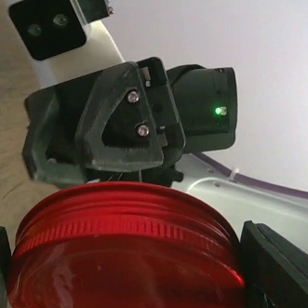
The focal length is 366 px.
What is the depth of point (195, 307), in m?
0.08
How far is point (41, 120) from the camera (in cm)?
19.9
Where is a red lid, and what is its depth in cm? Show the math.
Position in the image: (124, 269)
Opposite edges: (12, 257), (237, 257)
Span in the image = 237 - 12 = 225 px
Real span ~ 5.1 cm
Distance = focal length * real span / span in the image = 366 * 5.1 / 225 = 8.3 cm
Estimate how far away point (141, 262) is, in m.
0.08
